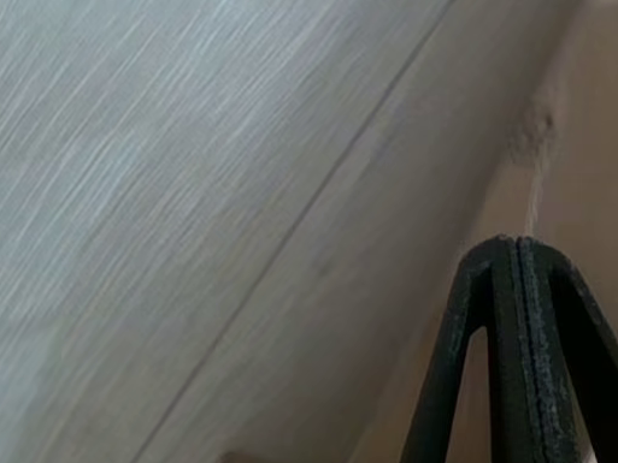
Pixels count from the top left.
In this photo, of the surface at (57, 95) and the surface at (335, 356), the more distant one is the surface at (335, 356).
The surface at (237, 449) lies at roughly 27 cm from the camera.
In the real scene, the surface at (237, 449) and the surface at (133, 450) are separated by 3 cm, point to point.
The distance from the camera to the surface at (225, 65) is 25 cm.
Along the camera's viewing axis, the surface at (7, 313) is 24 cm out.
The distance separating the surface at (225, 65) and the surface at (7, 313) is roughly 10 cm.
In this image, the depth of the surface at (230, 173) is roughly 25 cm.
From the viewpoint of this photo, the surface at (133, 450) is 26 cm away.
